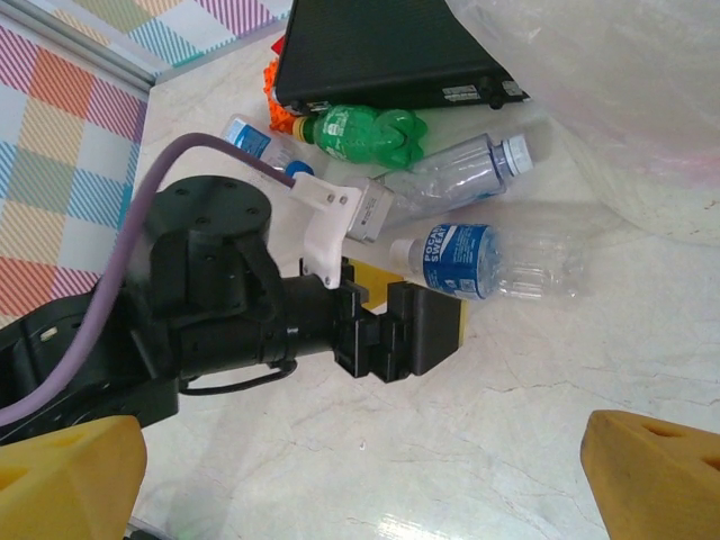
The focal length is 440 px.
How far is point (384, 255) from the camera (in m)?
0.466
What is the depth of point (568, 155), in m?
0.383
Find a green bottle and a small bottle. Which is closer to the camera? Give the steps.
Green bottle: pixel (358, 134), depth: about 44.6 cm
Small bottle: pixel (266, 145), depth: about 51.9 cm
Comparison: 44.6 < 51.9
Closer: green bottle
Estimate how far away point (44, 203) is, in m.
0.714
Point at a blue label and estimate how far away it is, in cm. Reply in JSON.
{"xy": [456, 248], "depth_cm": 35.9}
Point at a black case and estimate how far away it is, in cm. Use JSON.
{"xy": [378, 53], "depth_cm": 43.8}
